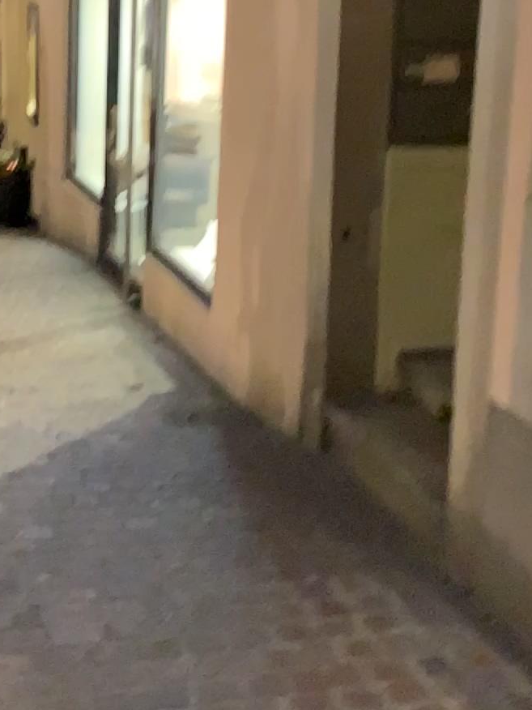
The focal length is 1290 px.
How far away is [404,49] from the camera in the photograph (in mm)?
4074

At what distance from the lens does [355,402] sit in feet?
14.5

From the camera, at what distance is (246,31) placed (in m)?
4.68

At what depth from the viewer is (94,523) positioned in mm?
3590

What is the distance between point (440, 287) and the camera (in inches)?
167

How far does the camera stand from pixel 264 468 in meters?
4.10

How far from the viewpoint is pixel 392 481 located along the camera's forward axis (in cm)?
378

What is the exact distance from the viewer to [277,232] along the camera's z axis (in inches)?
179

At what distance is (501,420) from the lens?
320 centimetres
